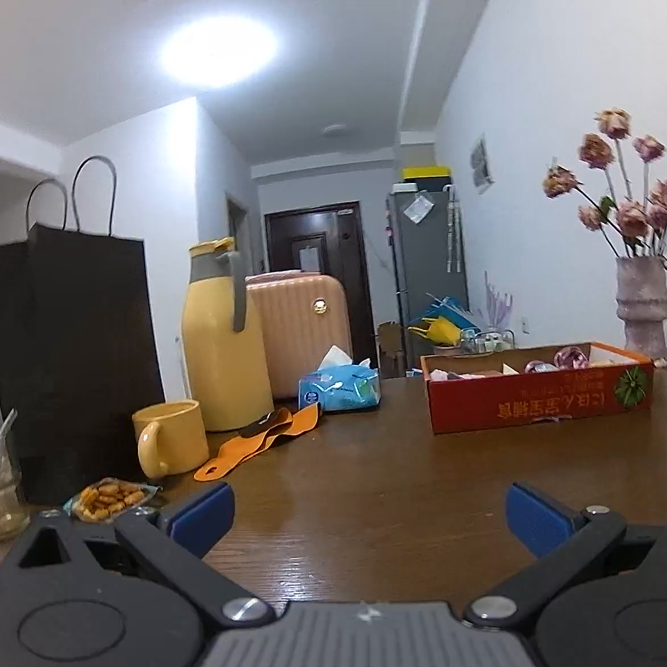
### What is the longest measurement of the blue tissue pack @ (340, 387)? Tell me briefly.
0.136 meters.

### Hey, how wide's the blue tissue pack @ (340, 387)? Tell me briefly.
I'd estimate 0.077 meters.

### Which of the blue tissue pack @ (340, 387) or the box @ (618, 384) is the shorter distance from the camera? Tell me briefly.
Looks like the box.

